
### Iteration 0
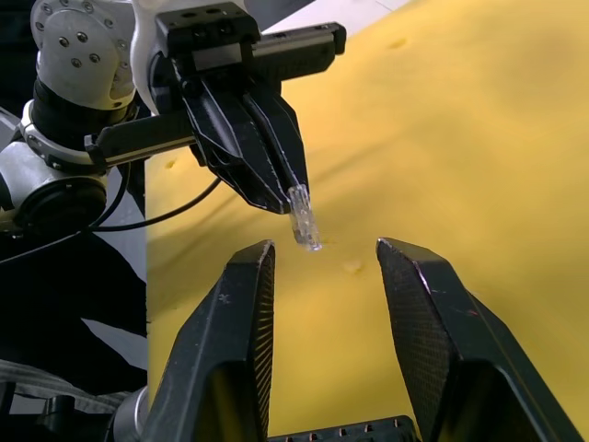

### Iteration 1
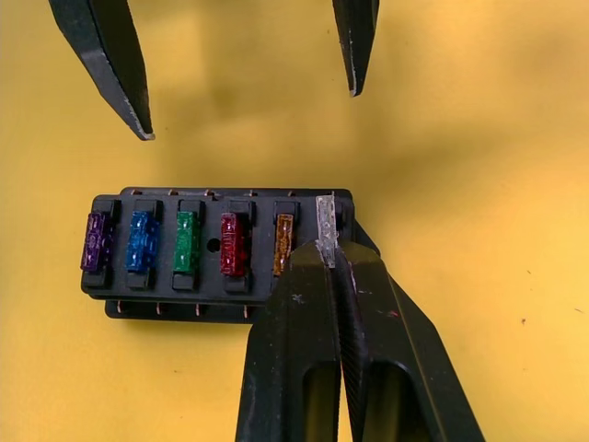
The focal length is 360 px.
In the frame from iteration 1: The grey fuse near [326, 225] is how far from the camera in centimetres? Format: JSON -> {"value_cm": 10.2}
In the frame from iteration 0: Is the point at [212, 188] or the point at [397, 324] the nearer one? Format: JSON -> {"value": "point at [397, 324]"}
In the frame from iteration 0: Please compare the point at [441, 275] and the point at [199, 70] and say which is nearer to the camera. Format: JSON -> {"value": "point at [441, 275]"}
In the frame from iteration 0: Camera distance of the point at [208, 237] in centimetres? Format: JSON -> {"value_cm": 34.1}
